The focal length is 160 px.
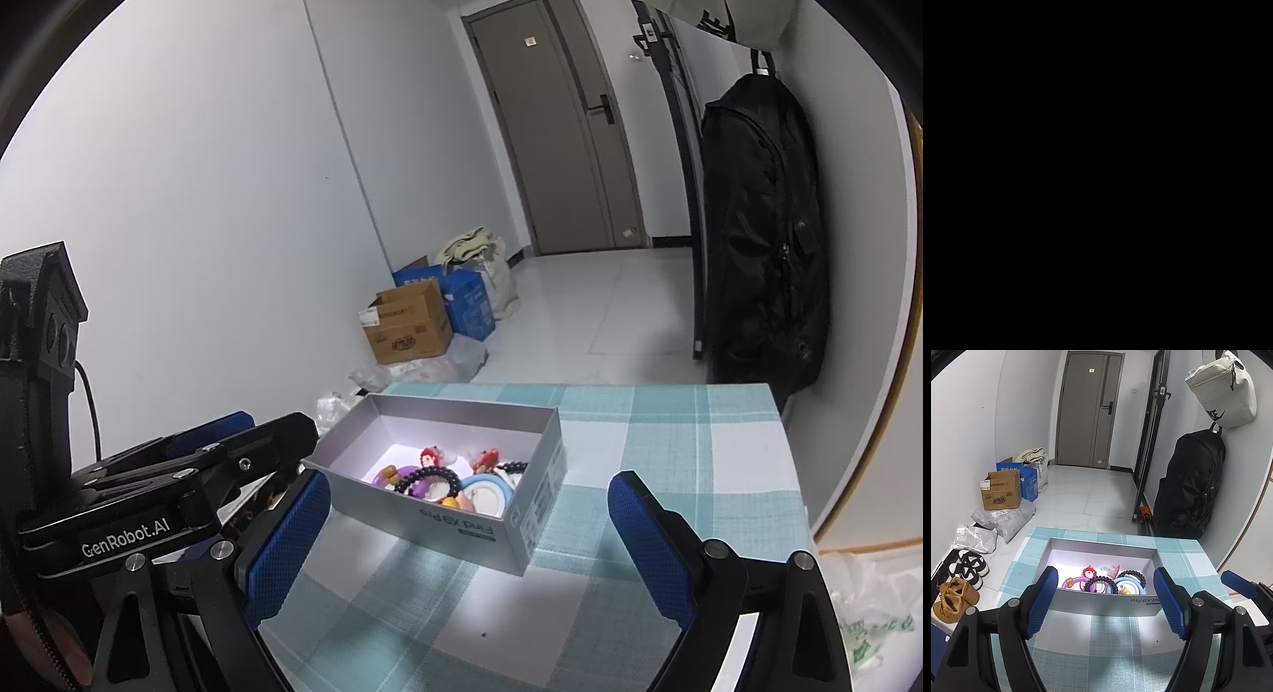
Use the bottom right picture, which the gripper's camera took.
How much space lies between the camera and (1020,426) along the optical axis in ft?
4.011

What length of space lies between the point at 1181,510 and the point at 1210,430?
12.98 inches

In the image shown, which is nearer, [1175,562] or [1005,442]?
[1175,562]

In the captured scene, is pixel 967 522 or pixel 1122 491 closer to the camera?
pixel 967 522

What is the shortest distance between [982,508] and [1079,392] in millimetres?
2050

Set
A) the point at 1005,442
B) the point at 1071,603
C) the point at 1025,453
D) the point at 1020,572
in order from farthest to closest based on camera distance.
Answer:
the point at 1025,453 > the point at 1005,442 > the point at 1020,572 > the point at 1071,603

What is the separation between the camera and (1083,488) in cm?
168.4

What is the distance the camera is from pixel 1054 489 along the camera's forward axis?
1.595m

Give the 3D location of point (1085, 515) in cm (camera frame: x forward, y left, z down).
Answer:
(124.5, 13.0, -4.2)

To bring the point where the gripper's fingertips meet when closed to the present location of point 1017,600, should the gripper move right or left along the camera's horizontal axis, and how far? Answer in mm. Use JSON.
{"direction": "left", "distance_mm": 48}

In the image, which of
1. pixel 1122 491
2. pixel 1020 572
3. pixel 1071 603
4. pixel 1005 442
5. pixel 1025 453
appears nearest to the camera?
pixel 1071 603

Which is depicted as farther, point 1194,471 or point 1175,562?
point 1194,471

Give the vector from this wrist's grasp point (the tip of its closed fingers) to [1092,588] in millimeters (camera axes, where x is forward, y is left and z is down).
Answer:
(105, 17, 62)

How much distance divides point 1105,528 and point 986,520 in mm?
818

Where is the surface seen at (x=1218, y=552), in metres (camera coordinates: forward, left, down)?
(0.444, -0.398, 0.103)

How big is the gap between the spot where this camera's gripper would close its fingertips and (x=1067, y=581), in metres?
0.130

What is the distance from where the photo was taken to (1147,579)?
0.886 feet

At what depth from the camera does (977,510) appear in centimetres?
84.7

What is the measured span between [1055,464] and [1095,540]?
7.780ft

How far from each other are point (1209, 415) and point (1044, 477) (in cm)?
142.4

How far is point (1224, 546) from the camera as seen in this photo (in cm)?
41.7

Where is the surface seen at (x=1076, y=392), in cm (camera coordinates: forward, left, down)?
(178.3, 38.2, -187.7)

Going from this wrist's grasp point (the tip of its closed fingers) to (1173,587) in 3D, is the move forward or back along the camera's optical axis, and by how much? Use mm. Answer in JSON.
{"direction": "back", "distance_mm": 45}

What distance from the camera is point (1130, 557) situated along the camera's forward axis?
0.268 meters

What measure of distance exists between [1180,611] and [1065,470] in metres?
2.293

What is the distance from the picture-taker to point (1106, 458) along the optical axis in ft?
7.700

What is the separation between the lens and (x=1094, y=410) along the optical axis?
1.945 metres
